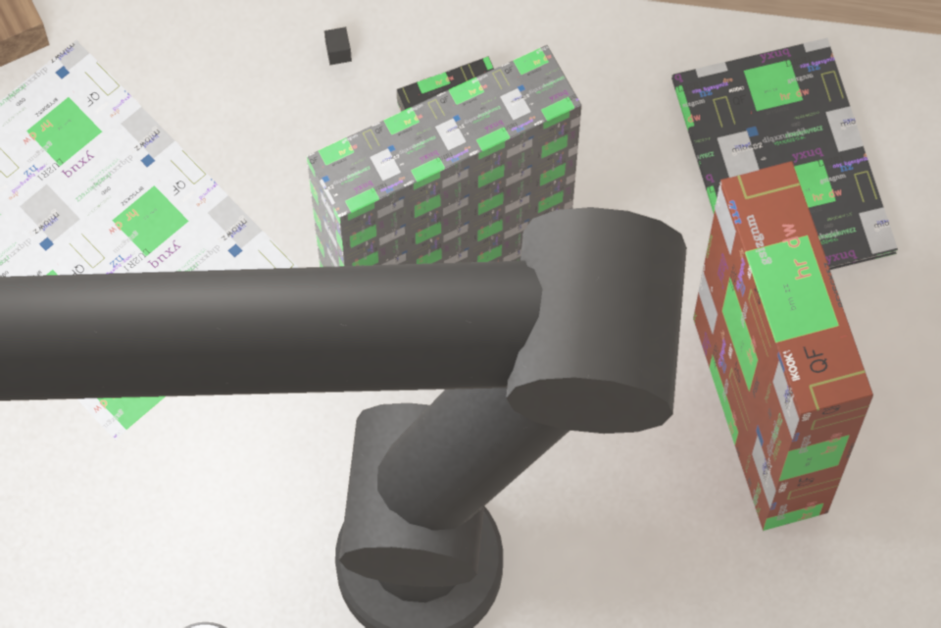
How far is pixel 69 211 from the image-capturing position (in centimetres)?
252.8

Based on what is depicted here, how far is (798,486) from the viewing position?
2.33 metres

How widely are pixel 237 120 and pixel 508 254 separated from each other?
0.28 meters

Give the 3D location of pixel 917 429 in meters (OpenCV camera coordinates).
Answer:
(0.365, 0.094, 2.462)

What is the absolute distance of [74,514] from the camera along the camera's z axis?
243.5 cm

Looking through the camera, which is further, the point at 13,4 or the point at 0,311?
the point at 13,4

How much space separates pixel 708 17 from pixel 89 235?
561mm

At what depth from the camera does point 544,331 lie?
181.7 cm

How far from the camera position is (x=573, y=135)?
2284mm

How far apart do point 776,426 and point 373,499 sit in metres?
0.31

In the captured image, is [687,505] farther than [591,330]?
Yes

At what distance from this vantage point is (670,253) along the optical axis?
6.058 ft

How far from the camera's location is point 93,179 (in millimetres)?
2539

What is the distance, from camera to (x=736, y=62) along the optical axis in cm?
256.8

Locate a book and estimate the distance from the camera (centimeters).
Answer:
[786, 127], 254.7 centimeters

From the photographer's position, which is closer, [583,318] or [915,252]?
[583,318]

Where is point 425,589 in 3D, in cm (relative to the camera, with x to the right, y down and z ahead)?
(-3.5, 21.3, 233.7)

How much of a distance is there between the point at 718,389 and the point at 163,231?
0.48 metres
